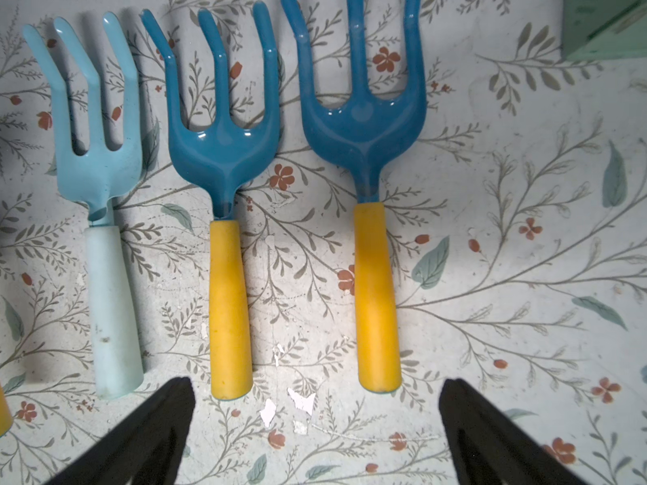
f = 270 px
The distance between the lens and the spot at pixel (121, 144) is 0.185 m.
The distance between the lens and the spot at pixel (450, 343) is 0.178 m.
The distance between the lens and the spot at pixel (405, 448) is 0.187 m.
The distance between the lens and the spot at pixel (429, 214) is 0.173 m.
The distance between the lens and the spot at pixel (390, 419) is 0.186 m.
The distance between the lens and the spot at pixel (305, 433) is 0.191 m.
